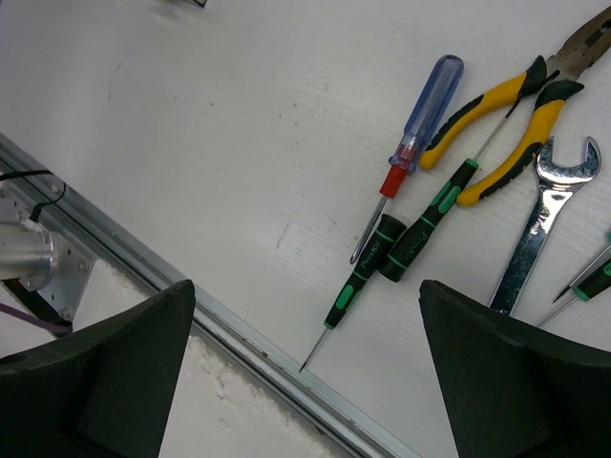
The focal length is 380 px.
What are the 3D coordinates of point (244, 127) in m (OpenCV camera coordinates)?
(-0.058, -0.092, 0.331)

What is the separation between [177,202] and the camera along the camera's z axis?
14.33 inches

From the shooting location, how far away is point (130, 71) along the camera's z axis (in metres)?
0.392

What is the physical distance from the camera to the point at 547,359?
7.0 centimetres

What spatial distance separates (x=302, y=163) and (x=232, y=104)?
0.091 m

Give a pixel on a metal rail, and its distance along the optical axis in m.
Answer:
[143, 277], 0.385 m

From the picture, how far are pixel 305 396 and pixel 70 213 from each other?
342 millimetres

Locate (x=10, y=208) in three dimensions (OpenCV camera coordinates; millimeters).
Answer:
(-365, -28, 451)

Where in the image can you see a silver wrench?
(544,215)

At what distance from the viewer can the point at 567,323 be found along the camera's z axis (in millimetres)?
230

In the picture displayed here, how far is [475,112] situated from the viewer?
24.1 centimetres

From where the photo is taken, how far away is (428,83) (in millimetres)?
254

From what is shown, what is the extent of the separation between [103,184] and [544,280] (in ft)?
1.385

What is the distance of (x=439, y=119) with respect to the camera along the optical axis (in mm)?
254

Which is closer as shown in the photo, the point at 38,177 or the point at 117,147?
the point at 117,147

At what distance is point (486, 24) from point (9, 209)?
537mm

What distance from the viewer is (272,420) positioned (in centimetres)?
31.1

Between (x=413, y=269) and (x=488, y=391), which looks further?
(x=413, y=269)

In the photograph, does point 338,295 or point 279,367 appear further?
point 279,367
